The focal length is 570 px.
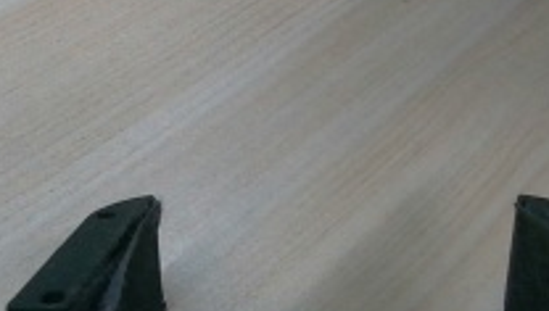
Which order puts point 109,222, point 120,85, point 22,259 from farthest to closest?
point 120,85
point 22,259
point 109,222

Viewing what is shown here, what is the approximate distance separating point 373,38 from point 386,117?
2.4 cm

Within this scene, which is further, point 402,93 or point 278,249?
point 402,93

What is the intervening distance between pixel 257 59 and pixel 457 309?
7.5 cm

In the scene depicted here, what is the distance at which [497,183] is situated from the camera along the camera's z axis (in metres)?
0.13

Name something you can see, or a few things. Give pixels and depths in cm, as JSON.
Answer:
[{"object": "table", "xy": [299, 46], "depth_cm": 14.6}]

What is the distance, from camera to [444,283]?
12.0 centimetres

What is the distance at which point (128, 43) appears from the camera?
141mm

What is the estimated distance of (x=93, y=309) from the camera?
2.65 inches

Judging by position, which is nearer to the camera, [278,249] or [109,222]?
[109,222]

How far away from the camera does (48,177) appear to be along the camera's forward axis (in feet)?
0.40

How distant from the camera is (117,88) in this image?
13.4cm

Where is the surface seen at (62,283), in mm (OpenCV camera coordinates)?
(-25, 15, 67)

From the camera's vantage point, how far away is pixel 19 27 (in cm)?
13.9

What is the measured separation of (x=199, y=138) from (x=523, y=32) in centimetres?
9.6

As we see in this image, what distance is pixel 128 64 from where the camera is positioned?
0.14 metres

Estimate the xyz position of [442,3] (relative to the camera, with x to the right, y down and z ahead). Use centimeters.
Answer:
(4.6, -4.2, 16.0)
